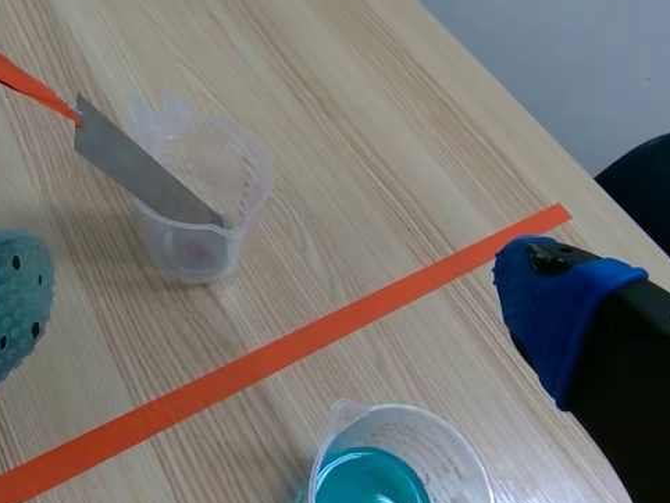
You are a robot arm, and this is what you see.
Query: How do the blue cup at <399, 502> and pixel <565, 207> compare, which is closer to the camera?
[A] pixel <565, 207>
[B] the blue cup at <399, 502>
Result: [B] the blue cup at <399, 502>
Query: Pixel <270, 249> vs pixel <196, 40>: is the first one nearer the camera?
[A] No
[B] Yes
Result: [B] Yes
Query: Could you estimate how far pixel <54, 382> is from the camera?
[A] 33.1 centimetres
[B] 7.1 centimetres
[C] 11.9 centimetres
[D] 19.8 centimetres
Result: [A] 33.1 centimetres
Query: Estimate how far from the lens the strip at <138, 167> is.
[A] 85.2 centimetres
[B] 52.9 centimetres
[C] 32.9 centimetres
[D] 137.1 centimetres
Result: [C] 32.9 centimetres
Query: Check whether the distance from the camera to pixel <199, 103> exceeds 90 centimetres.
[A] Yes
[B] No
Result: [B] No
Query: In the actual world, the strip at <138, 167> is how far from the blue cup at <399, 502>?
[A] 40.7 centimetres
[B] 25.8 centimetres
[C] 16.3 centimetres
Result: [B] 25.8 centimetres
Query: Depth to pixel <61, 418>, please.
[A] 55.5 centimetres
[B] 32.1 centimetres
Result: [B] 32.1 centimetres
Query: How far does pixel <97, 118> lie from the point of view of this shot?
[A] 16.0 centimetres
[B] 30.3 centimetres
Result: [B] 30.3 centimetres
